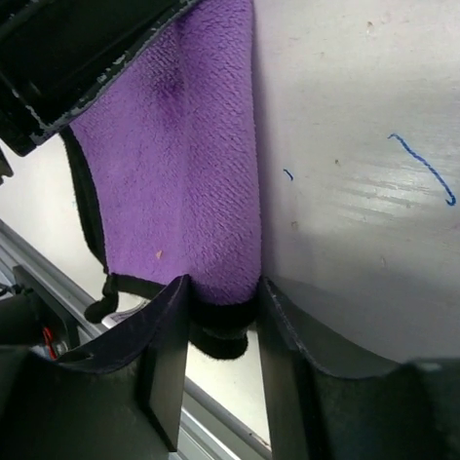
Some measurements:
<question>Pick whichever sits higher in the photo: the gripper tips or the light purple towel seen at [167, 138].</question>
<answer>The light purple towel seen at [167, 138]</answer>
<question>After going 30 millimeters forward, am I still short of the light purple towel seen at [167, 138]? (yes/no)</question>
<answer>Yes</answer>
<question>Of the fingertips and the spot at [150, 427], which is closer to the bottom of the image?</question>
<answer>The spot at [150, 427]</answer>
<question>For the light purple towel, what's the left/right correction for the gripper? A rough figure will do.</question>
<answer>24 millimeters to the left</answer>
